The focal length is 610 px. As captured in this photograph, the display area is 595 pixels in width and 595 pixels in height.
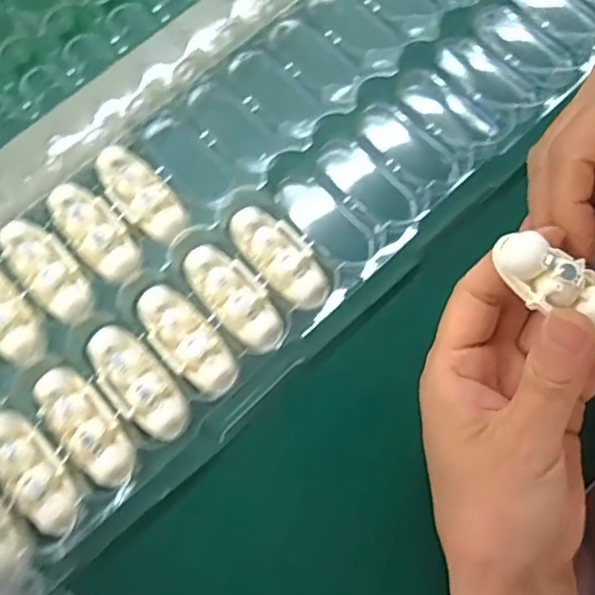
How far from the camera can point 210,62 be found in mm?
344

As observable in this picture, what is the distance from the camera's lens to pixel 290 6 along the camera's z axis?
34.7cm

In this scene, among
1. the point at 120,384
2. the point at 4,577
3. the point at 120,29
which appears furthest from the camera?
the point at 120,29

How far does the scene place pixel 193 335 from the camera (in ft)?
0.997

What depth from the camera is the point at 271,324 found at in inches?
12.08

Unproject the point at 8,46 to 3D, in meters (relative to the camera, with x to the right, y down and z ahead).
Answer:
(-0.160, -0.140, 0.334)

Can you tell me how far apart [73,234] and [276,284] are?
0.109 meters

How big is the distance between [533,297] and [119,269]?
0.201 metres

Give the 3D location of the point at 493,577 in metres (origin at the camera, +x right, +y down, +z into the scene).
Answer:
(0.072, 0.102, 0.232)

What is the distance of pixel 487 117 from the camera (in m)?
0.331

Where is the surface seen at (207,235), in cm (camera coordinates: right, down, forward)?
(-4.6, -3.3, 31.4)

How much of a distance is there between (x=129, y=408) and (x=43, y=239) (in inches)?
4.00

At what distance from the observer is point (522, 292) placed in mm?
217

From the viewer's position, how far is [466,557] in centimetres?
23.5

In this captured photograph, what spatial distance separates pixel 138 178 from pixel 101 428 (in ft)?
0.420

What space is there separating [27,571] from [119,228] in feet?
0.527

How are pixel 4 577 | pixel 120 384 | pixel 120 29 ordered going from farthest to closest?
pixel 120 29
pixel 120 384
pixel 4 577

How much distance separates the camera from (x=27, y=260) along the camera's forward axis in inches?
12.44

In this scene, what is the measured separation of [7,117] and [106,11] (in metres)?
0.086

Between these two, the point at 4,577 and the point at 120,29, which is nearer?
the point at 4,577

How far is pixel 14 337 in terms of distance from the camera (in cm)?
30.9

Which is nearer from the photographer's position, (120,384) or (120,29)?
(120,384)

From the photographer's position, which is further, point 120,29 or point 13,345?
point 120,29
